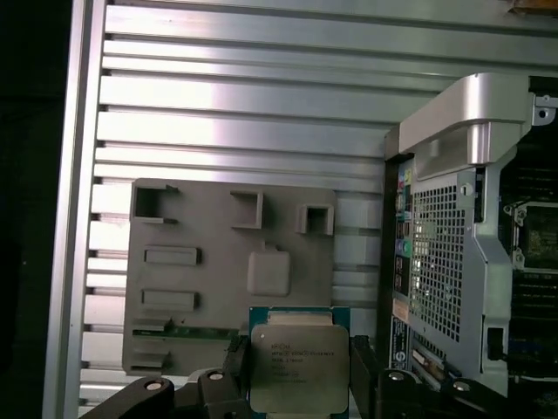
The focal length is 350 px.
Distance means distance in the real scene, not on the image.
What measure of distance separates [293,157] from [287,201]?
4.9 centimetres

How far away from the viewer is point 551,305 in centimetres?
36.2

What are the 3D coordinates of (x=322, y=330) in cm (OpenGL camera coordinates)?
(1.9, -5.0, -14.9)

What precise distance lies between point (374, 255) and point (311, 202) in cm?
9.0

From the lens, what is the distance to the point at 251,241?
36.6 centimetres

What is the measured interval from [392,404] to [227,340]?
274 mm

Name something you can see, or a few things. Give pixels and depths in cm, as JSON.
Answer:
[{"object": "cpu", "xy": [299, 360], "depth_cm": 14.9}, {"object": "grey tray", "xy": [201, 261], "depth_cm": 36.5}]

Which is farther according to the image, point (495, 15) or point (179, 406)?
point (495, 15)

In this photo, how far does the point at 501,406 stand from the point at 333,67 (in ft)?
1.164

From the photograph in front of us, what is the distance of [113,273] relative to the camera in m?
0.368

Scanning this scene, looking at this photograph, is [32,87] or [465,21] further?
[32,87]

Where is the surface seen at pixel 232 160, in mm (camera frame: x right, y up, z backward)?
(-49, 59, -375)

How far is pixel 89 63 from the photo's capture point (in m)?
0.372

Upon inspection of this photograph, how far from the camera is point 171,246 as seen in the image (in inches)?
14.33

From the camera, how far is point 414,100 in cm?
38.0

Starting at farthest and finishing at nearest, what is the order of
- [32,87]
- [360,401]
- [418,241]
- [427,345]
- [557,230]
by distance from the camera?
1. [32,87]
2. [557,230]
3. [418,241]
4. [427,345]
5. [360,401]

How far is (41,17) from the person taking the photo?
116.4 cm

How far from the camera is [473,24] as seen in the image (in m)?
0.382
